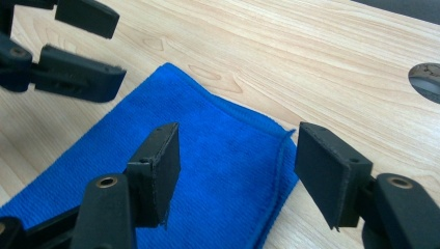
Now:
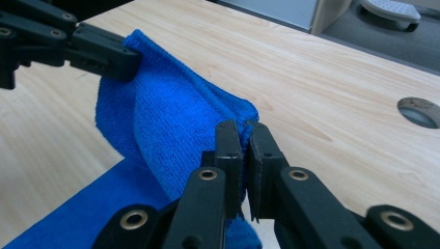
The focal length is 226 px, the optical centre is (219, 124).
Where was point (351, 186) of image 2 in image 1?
hidden
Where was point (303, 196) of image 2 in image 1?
on the gripper
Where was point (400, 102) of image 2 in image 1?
[411, 70]
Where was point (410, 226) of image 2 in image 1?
on the gripper
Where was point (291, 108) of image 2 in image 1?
[267, 88]
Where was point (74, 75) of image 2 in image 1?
out of view
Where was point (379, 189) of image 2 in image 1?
hidden
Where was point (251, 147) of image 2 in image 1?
on the gripper
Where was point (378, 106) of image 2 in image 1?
[383, 78]
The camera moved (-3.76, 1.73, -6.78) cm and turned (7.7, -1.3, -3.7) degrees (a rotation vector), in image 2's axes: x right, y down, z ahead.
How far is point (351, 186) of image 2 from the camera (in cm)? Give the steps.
Same point in image 1: hidden, so can't triangulate
Depth by eye ≈ 20.3 cm
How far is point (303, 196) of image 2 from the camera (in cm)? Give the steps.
Same point in image 1: it moves with the camera, so can't triangulate
Depth by eye ≈ 5.8 cm
